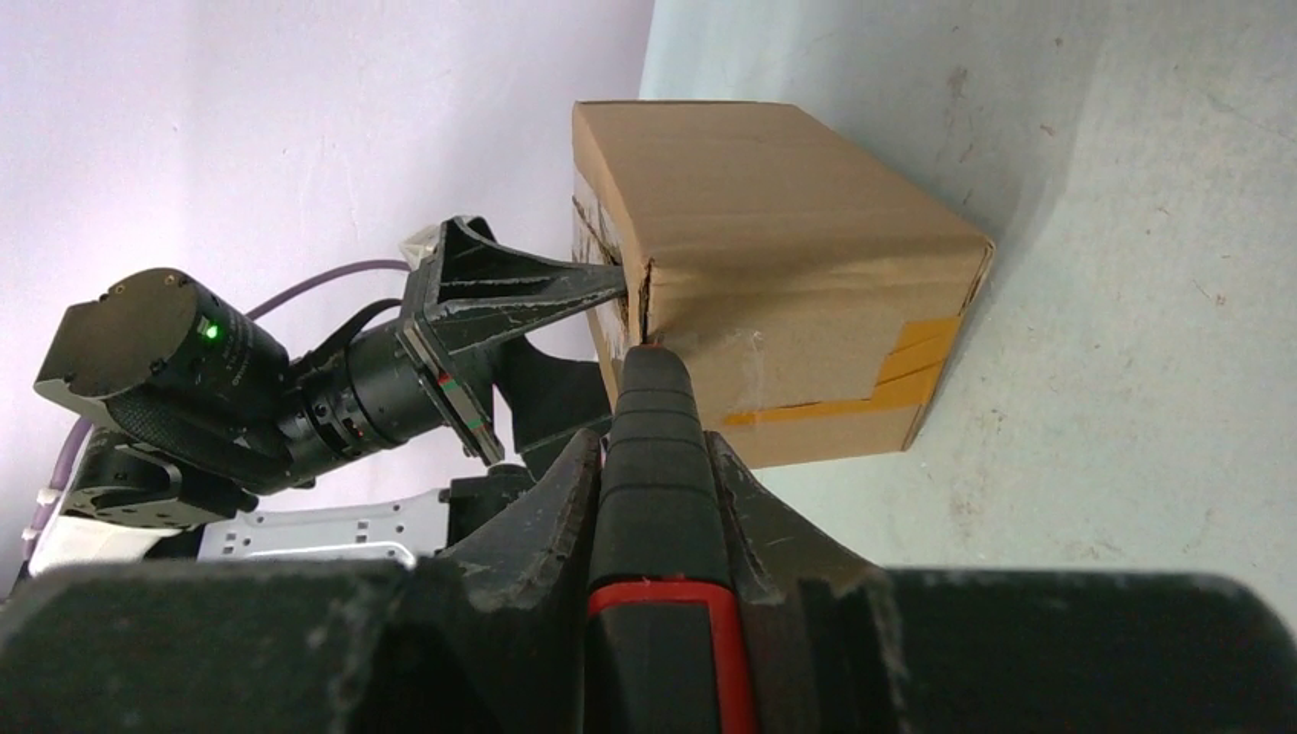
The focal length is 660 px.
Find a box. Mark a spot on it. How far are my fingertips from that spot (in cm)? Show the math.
Where the fingertips would meet: pixel (650, 447), depth ≈ 14.9 cm
Box: pixel (779, 276), depth ≈ 19.9 cm
Forward = object depth - fingertip depth = 19.9 - 14.9 = 5.0 cm
Right of the fingertips ≈ 3.8 cm
Down from the fingertips ≈ -4.6 cm
Distance = √(forward² + right² + down²) = √(5.0² + 3.8² + (-4.6)²) = 7.8 cm
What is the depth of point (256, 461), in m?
0.291
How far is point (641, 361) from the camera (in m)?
0.158
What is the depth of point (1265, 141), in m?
0.163
